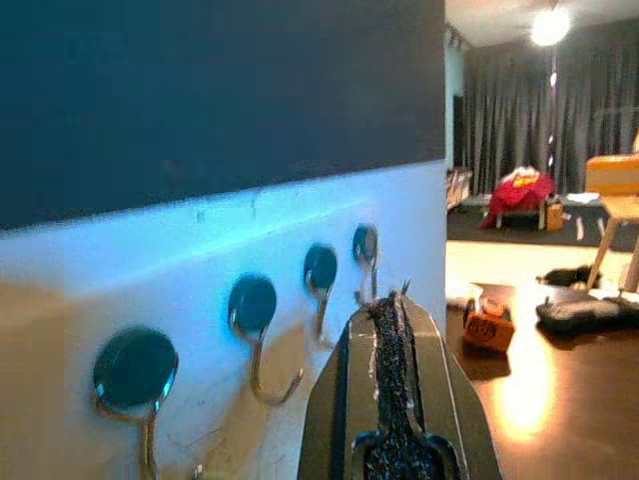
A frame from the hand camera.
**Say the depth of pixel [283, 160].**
It's roughly 164 mm from the lens.

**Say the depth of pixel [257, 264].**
It's roughly 146 mm from the lens.

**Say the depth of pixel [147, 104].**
It's roughly 114 mm from the lens.

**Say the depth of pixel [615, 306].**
It's roughly 782 mm from the lens.

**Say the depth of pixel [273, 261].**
It's roughly 154 mm from the lens.

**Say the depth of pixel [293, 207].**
It's roughly 168 mm from the lens.

